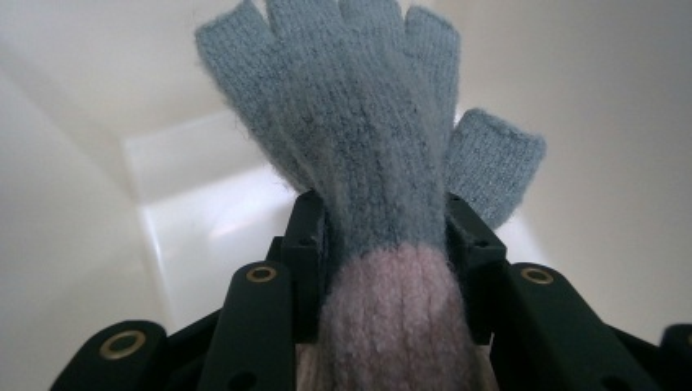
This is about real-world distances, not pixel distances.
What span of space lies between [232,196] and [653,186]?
28.0 centimetres

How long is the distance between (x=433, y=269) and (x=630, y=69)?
0.982 feet

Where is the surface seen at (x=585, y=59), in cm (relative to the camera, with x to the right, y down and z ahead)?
(18.4, -10.5, 27.0)

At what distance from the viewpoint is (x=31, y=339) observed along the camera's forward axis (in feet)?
0.643

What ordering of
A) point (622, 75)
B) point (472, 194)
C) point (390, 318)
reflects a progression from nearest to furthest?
point (390, 318) → point (472, 194) → point (622, 75)

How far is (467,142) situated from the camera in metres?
0.120

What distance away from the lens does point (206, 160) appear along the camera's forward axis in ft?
0.775

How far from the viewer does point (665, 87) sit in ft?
0.867

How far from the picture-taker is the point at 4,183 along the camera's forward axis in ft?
0.725

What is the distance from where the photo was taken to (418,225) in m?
0.082

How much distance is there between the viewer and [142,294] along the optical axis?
208 mm

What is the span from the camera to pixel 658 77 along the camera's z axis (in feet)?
0.876

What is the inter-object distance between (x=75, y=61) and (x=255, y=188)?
5.77 inches

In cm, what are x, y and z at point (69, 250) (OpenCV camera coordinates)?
(-16.8, 3.3, 21.3)

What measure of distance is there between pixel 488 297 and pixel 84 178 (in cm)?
25.3

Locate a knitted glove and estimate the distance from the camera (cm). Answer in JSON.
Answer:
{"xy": [368, 147], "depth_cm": 8.9}

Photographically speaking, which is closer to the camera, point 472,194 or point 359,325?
point 359,325

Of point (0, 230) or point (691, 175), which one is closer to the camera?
point (0, 230)
